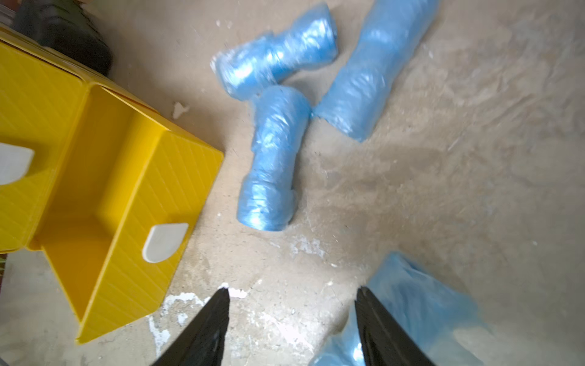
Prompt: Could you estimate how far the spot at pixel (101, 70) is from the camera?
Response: about 355 mm

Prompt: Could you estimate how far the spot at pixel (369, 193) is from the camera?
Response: about 151 mm

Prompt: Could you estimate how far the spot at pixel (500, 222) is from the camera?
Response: about 119 mm

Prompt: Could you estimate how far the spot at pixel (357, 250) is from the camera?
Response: about 150 mm

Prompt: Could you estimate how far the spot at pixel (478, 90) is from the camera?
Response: about 131 mm

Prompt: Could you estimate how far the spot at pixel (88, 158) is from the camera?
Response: about 261 mm

